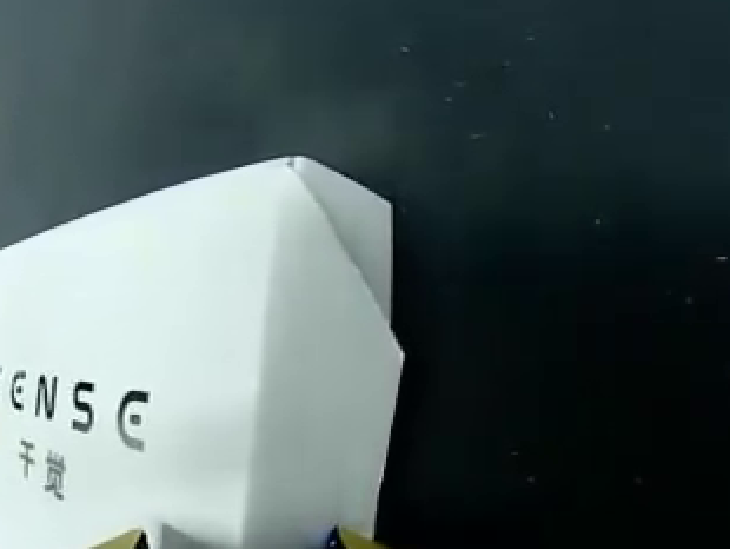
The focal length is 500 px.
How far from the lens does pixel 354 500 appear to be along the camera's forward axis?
109mm

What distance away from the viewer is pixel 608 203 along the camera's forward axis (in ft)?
0.352

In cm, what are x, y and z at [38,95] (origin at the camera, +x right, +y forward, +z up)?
(-20.9, 27.0, 13.4)

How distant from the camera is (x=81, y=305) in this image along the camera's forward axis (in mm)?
130

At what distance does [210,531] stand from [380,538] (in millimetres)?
48

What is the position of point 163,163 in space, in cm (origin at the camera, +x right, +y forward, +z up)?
(-7.8, 18.5, 4.7)

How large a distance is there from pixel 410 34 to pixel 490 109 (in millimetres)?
37

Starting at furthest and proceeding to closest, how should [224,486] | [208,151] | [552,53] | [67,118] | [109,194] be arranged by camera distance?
[67,118] > [109,194] > [208,151] > [552,53] > [224,486]

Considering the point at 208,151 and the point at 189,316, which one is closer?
the point at 189,316

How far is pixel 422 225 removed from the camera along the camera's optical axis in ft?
0.423

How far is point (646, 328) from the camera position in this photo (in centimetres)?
9.9

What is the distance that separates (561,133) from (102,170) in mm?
195

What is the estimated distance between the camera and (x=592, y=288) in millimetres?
106

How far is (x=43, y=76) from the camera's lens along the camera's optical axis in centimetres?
27.2

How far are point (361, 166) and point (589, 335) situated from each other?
0.076 metres

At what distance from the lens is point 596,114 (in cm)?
11.1

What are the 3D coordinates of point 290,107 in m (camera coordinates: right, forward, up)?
(-0.022, 0.157, 0.056)

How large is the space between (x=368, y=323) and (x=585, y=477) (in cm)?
6.2

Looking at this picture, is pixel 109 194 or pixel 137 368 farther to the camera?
pixel 109 194

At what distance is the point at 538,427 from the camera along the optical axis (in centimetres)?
10.6

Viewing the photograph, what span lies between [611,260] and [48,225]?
0.848 feet

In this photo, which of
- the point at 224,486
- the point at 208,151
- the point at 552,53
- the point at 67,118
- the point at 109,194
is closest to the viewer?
the point at 224,486
